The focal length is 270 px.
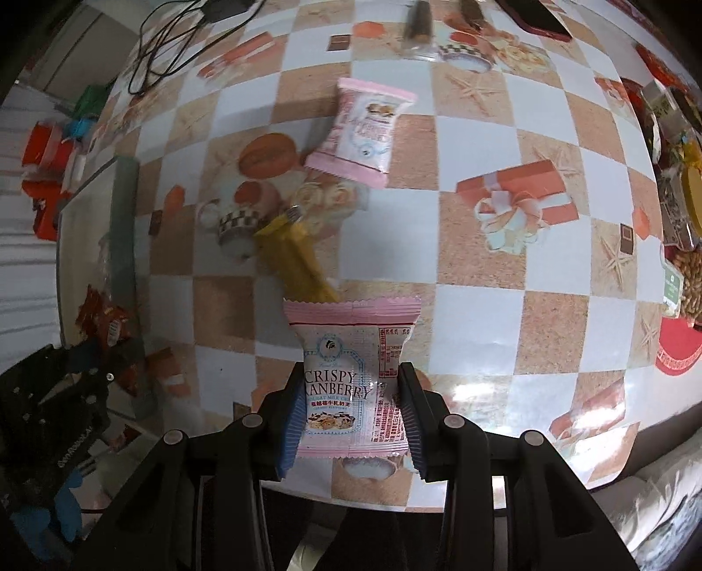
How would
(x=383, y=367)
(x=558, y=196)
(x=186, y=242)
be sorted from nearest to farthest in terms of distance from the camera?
(x=383, y=367) < (x=558, y=196) < (x=186, y=242)

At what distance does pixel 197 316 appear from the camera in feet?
0.676

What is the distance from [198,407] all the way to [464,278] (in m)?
0.256

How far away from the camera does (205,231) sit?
19.8 centimetres

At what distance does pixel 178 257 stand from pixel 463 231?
0.233 m

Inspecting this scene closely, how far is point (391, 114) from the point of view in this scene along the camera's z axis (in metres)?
0.163

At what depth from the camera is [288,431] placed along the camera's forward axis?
0.243ft

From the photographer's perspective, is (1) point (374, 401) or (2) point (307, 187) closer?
(1) point (374, 401)

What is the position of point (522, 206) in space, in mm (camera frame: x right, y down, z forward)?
(118, -66, 155)

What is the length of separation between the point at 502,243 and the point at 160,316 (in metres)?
0.298

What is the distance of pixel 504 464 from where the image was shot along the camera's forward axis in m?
0.060

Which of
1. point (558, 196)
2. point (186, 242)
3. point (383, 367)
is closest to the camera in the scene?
point (383, 367)

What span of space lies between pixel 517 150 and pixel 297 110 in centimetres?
17.2

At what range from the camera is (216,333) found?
20.4 cm

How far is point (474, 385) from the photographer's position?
0.173m

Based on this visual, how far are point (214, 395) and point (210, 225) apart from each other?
149 mm

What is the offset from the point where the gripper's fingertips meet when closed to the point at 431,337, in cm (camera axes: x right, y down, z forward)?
(5.1, -1.2, 4.6)

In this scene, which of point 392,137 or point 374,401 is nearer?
point 374,401

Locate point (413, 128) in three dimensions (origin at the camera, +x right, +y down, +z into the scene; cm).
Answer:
(4.3, -12.3, 16.2)

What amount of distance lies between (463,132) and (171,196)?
0.843 feet

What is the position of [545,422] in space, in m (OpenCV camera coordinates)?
(0.157, 0.100, 0.164)

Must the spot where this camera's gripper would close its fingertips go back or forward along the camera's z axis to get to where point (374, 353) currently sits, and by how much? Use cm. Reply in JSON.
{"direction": "back", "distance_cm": 2.4}

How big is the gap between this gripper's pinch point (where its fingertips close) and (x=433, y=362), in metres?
0.072

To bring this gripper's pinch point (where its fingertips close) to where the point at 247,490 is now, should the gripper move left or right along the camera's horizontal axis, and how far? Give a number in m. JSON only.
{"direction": "left", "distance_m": 0.026}

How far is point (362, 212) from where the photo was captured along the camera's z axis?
175 mm

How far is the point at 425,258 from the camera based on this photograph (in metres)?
0.172
